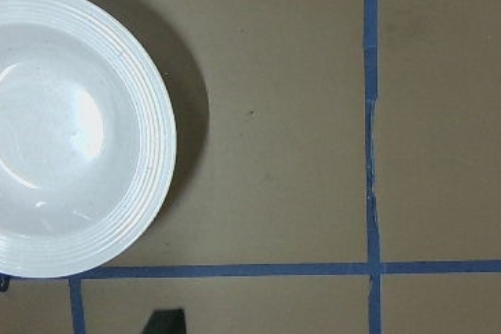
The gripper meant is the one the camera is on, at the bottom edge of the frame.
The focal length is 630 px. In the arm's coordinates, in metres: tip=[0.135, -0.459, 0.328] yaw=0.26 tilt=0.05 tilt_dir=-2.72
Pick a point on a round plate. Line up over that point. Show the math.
Round plate: at (32, 147)
Where the gripper would land: (366, 121)
Offset right in the image ~ -0.260 m
Offset up in the image ~ -0.016 m
Image right, in the arm's axes = (cos(yaw), sin(yaw)) = (cos(0.26), sin(0.26)) = (0.966, 0.257)
Image up, in the arm's axes = (-sin(yaw), cos(yaw)) = (-0.257, 0.966)
Move = offset right * image right + offset up * image up = -0.260 * (0.966, 0.257) + (-0.016) * (-0.257, 0.966) = (-0.247, -0.082) m
New position = tip + move = (0.135, -0.459) + (-0.247, -0.082) = (-0.112, -0.541) m
Distance to move = sqrt((-0.247)**2 + (-0.082)**2) = 0.260 m
Lined up already (within 0.02 m)? 0.260 >= 0.02, so no
